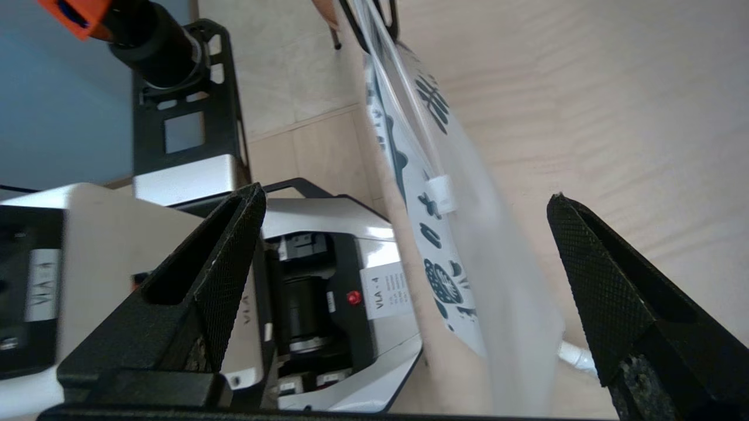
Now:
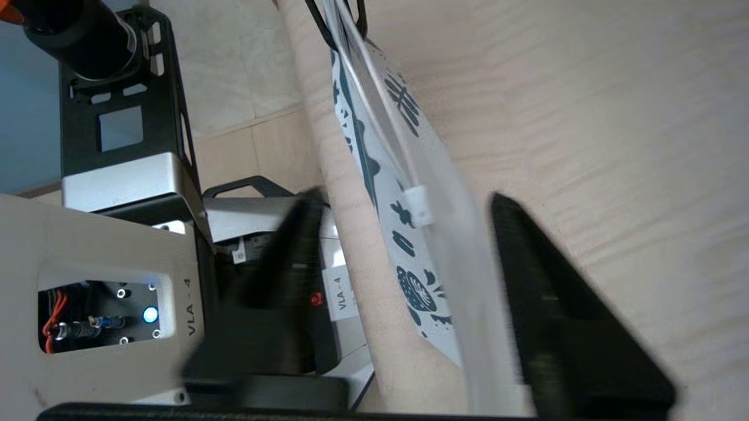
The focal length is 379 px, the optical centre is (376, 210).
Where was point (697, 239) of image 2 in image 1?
out of view
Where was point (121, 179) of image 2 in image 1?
[184, 178]
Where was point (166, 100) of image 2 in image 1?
[225, 106]
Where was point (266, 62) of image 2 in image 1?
[307, 69]
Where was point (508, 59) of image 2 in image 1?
[558, 67]
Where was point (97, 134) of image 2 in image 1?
[163, 137]
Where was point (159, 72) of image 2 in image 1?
[219, 81]
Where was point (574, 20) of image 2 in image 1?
[625, 29]
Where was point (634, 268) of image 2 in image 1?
[684, 268]
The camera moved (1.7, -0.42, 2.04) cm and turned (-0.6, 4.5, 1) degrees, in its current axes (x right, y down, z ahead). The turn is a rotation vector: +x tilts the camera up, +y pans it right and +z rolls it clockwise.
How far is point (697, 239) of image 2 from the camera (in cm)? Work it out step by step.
In image 1: out of view, so can't triangulate
Depth by eye ≈ 21.1 cm
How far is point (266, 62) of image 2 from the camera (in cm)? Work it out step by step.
In image 1: (307, 69)
Lens distortion: small
Corrected for the turn = (307, 69) rotated by (0.6, -4.5, -1) degrees = (273, 63)
Parallax in x = 273 − 266 = 7 px, too small to triangulate
Depth by eye ≈ 121.9 cm
